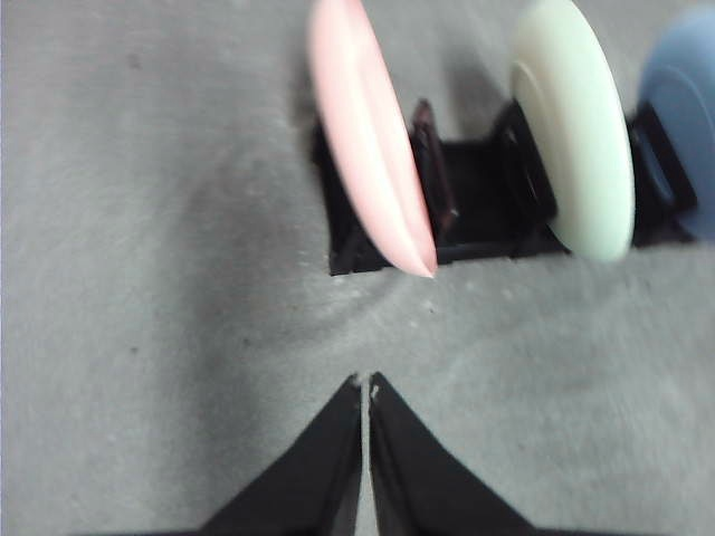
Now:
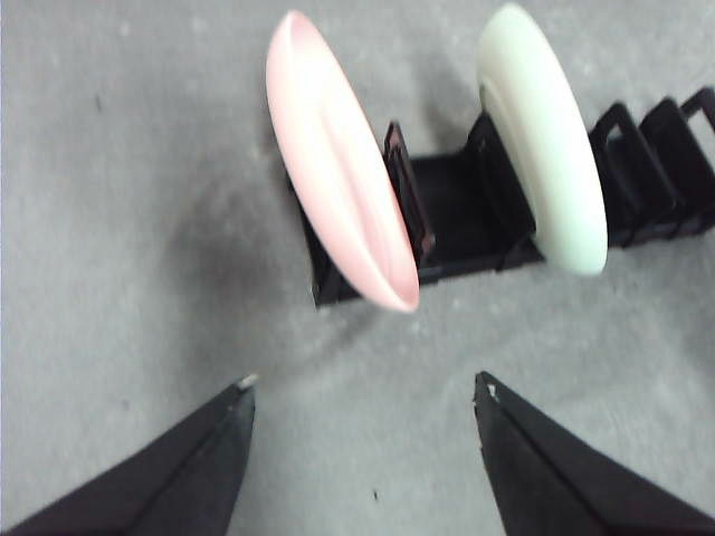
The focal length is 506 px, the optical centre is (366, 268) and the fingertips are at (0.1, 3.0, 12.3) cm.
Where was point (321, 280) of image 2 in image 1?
[337, 249]
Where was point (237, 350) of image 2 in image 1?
[249, 308]
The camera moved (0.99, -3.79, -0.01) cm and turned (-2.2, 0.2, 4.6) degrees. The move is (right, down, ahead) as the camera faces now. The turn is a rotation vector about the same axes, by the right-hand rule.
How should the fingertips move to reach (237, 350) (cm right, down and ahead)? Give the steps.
Match in image 1: (249, 308)
Lens distortion: small
Corrected for the turn = (249, 308) rotated by (2.2, -0.2, -4.6) degrees = (250, 298)
Parallax in y = 298 - 350 = -52 px
Pixels from centre = 298 - 268 = 30 px
Depth = (focal length · move down - pixels from centre · move ahead) / parallax = (506 · (-3.79) - 30 · (-0.01)) / (-52) = (-1917.74 - (-0.3)) / (-52) = -1917.44 / (-52) = 36.9 cm
Right of the camera = (x - centre x) · depth / focal length = (237 - 366) · 36.9 / 506 = -9.4 cm
Down from the camera = (y - centre y) · depth / focal length = (350 - 268) · 36.9 / 506 = 6.0 cm
From the fingertips = (right, down, depth) - fingertips = (-9.4, 6.0, 36.9) - (0.1, 3.0, 12.3) = (-9.5, 3.0, 24.6) cm
Would the fingertips close on that exact spot? no
